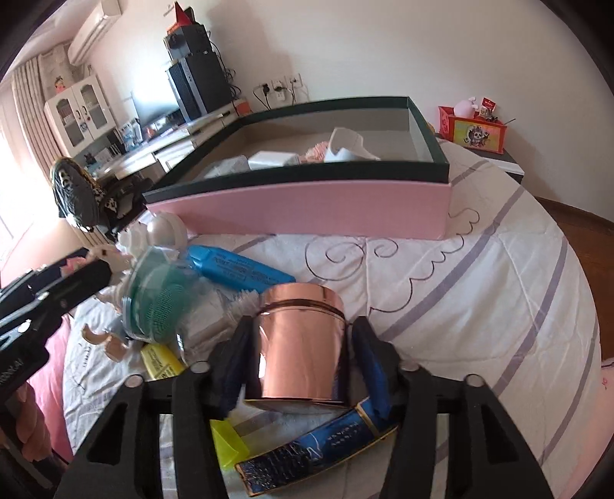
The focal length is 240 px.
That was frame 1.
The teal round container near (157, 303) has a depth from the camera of twelve centimetres.
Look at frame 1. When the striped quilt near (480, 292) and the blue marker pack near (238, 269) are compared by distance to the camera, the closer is the striped quilt.
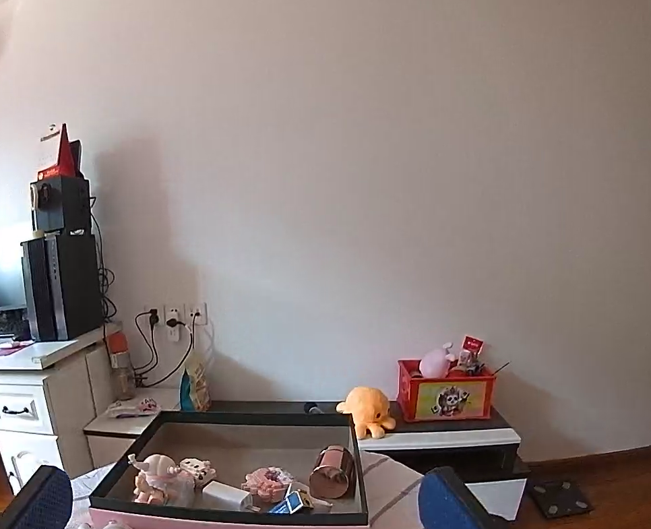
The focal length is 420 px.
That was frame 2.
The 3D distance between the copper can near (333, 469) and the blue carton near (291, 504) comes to ten centimetres.
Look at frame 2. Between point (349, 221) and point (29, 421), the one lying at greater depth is point (349, 221).
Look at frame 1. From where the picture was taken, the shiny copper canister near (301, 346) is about nine centimetres away.
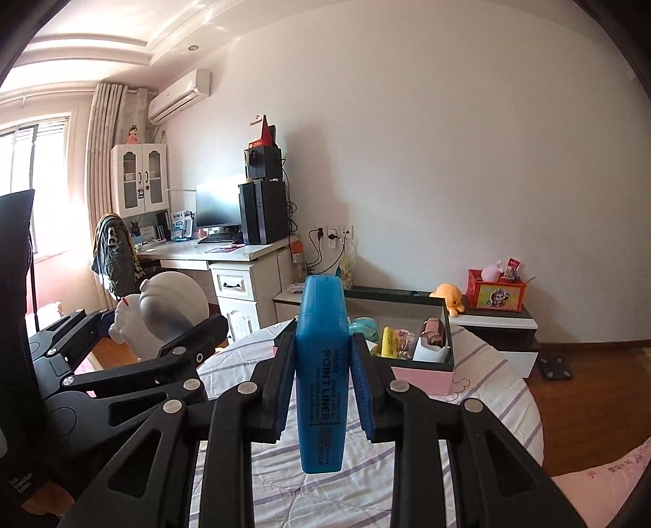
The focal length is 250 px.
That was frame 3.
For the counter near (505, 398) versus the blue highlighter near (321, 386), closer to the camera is the blue highlighter.
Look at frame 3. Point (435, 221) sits one hundred thirty-three centimetres from the camera.
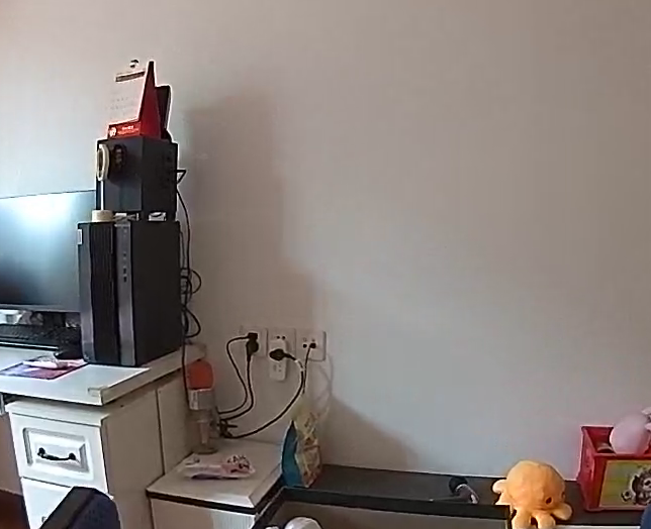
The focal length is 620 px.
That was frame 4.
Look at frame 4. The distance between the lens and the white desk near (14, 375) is one hundred forty-one centimetres.
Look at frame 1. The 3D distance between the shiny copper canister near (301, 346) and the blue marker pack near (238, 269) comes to nine centimetres.
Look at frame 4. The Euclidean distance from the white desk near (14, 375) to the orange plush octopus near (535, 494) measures one hundred thirty-one centimetres.
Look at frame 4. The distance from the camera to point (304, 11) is one hundred seventy-four centimetres.
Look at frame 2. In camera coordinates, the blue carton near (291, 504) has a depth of thirty-three centimetres.
